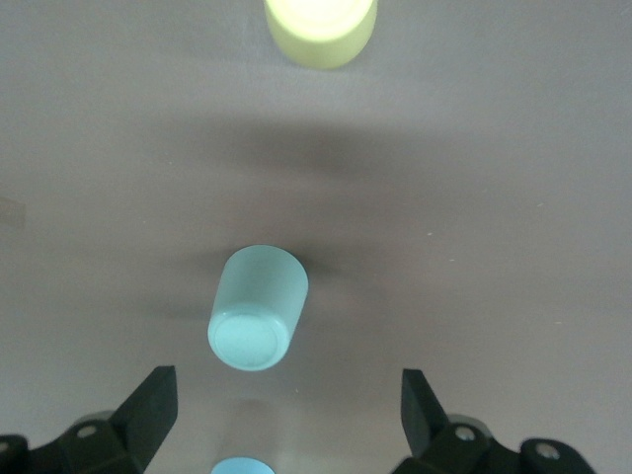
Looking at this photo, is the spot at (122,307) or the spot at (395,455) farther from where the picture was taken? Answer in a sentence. Checking the spot at (122,307) against the spot at (395,455), the farther from the camera turns out to be the spot at (395,455).
